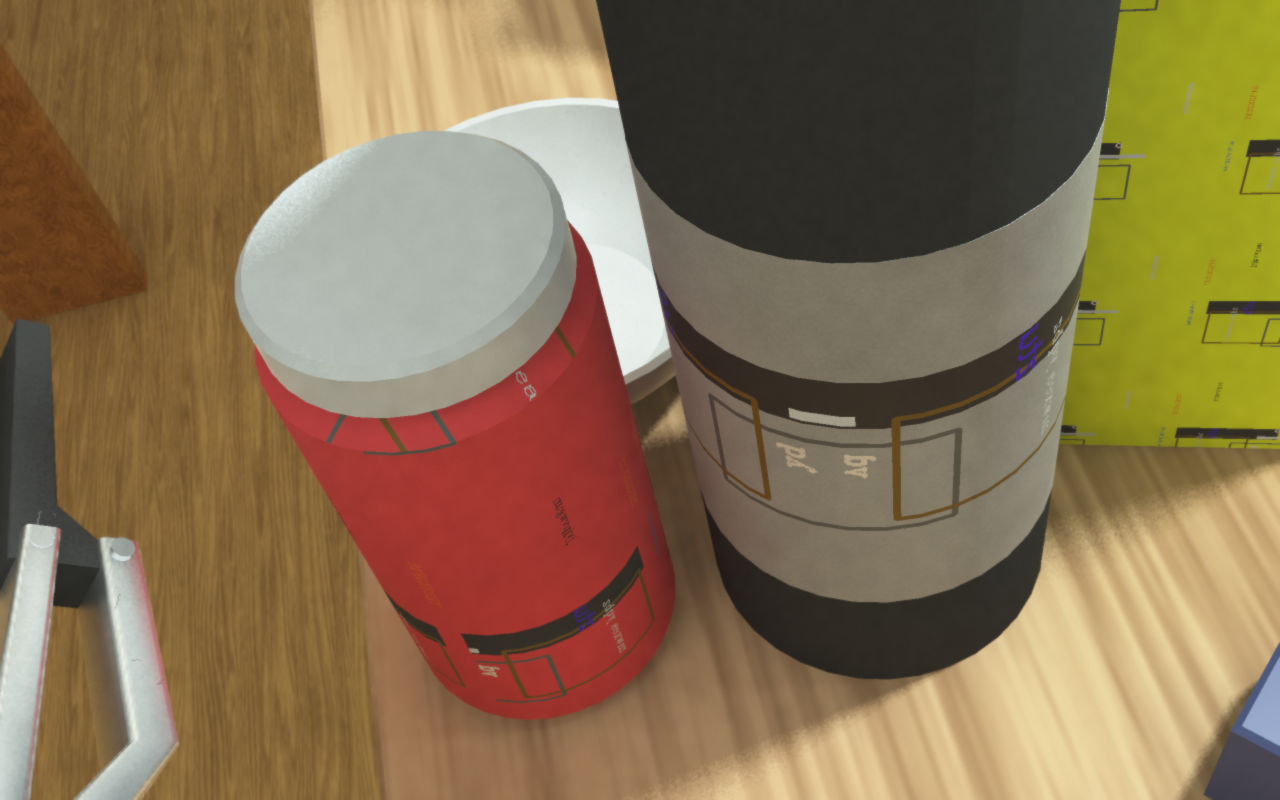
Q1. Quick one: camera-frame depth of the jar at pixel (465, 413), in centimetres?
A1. 26.1 centimeters.

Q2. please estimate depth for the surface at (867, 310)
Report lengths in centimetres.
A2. 24.2 centimeters.

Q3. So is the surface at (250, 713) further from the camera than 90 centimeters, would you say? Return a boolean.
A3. True

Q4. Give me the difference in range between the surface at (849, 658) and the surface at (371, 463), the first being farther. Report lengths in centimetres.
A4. 8.0 centimeters.

